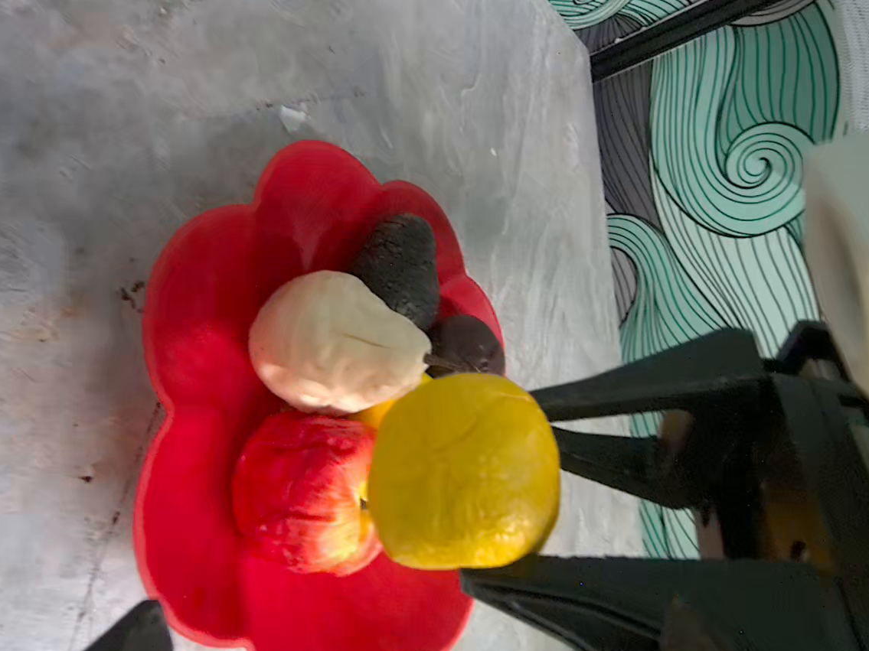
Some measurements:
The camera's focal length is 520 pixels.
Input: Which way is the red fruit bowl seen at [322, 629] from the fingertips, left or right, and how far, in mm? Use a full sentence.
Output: I need to move sideways to line up with the red fruit bowl seen at [322, 629], and the move is 45 mm to the left.
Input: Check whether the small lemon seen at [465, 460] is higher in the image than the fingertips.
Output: Yes.
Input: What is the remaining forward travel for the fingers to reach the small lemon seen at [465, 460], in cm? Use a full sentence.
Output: The fingertips would draw even with the small lemon seen at [465, 460] after a forward move of 3.1 cm.
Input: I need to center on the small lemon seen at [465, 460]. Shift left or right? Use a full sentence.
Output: To center on the small lemon seen at [465, 460], the arm must translate right.
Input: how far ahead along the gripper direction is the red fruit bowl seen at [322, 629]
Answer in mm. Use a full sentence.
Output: Along where the gripper points, the separation between its tips and the red fruit bowl seen at [322, 629] is 94 mm.
